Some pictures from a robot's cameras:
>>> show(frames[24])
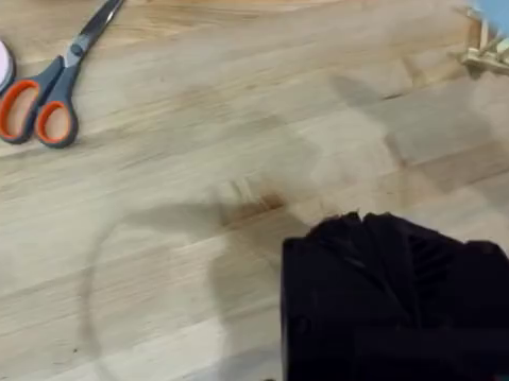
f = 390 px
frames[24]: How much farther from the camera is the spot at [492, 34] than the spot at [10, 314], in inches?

roughly 4.1 inches

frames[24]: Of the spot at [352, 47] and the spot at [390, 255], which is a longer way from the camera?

the spot at [352, 47]

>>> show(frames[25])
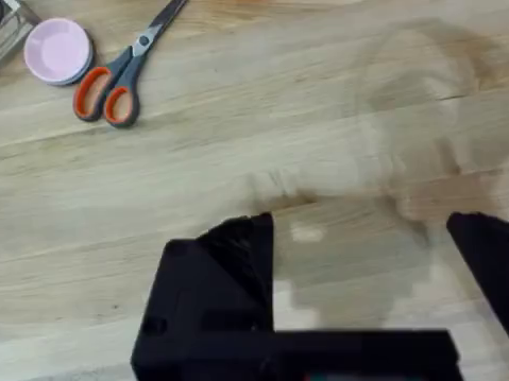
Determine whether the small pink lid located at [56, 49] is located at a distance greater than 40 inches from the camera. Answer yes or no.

no

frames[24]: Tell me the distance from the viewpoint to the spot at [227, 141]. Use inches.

roughly 17.5 inches

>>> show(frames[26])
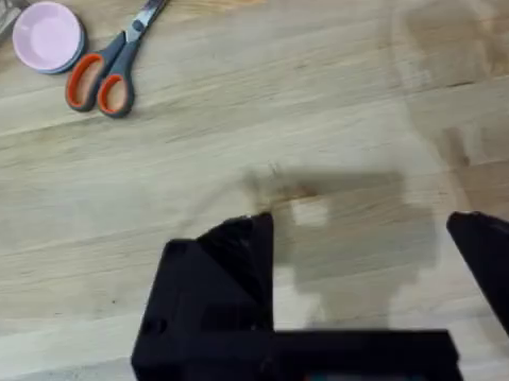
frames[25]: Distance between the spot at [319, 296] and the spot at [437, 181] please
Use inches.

roughly 7.3 inches

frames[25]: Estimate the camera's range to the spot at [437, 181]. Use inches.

roughly 16.8 inches

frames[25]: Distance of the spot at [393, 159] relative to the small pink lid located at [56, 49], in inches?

roughly 16.6 inches

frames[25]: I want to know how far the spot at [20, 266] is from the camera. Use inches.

roughly 18.4 inches

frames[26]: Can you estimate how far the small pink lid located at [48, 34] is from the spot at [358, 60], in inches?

roughly 14.0 inches

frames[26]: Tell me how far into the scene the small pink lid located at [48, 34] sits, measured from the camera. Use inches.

roughly 18.1 inches

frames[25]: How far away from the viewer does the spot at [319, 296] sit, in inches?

roughly 16.8 inches

